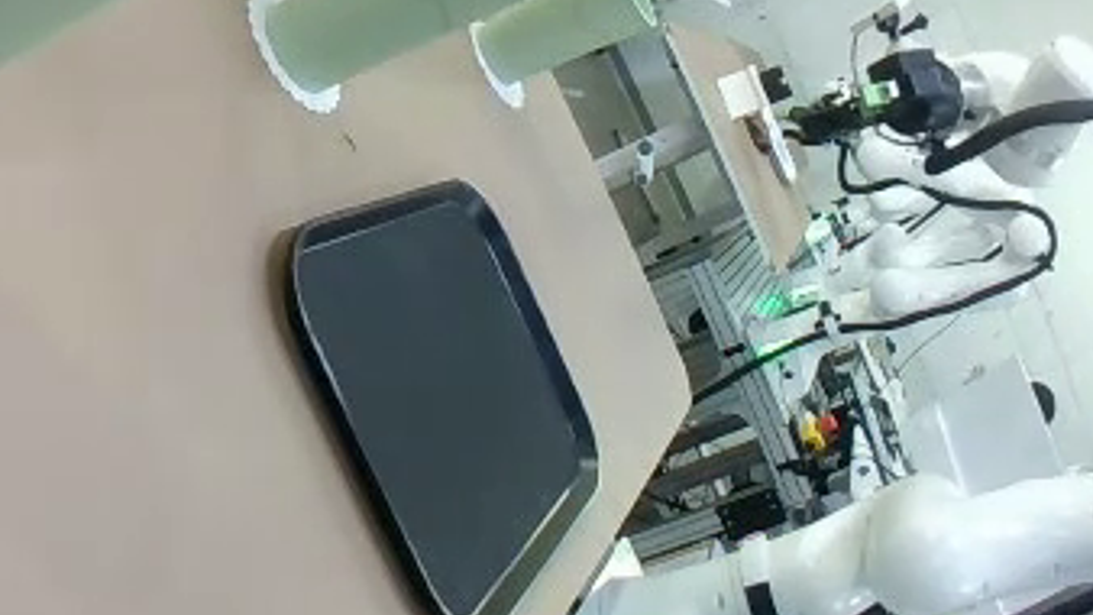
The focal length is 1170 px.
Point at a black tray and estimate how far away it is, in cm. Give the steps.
Location: (428, 344)
Endpoints: (365, 207), (533, 578)
Size in the image = √((533 - 365)² + (578 - 207)²) = 407 px
Real size ≈ 26.6 cm
Distance = focal length × real size / size in the image = 1170 × 26.6 / 407 = 76.5 cm
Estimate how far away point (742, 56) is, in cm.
323.1
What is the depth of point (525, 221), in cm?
102.6
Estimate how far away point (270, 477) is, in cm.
56.1
